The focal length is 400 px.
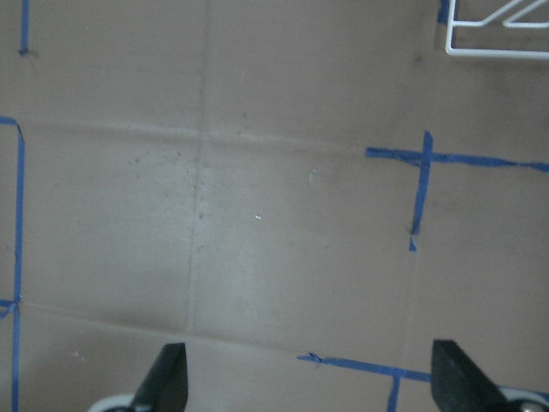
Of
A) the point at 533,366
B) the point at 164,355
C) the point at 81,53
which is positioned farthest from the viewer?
the point at 81,53

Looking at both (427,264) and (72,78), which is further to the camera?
(72,78)

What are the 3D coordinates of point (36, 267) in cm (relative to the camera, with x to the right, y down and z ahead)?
(-30.9, 8.0, 52.5)

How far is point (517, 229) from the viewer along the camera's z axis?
418 millimetres

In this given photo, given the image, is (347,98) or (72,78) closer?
(347,98)

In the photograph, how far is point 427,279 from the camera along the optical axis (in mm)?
439

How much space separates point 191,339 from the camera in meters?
0.495

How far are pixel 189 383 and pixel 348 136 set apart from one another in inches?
13.99

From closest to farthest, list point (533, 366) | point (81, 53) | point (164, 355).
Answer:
1. point (164, 355)
2. point (533, 366)
3. point (81, 53)

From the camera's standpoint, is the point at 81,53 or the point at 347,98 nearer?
the point at 347,98

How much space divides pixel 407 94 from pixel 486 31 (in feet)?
0.314

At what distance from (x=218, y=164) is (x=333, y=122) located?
13.9 cm

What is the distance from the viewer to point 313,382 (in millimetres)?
473

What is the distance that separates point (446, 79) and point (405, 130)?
0.066 metres

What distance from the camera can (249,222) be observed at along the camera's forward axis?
468 mm

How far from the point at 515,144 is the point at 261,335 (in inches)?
13.64

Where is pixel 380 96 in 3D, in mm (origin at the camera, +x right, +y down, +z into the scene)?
(112, -116, 430)

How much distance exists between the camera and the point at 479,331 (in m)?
0.434

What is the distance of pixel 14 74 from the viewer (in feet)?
1.653

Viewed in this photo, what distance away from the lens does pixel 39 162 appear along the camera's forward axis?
50.9cm

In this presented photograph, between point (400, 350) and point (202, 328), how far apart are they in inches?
9.14

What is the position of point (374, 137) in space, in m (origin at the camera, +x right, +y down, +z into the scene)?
(0.108, -0.074, 0.435)

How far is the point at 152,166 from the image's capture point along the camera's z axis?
483mm
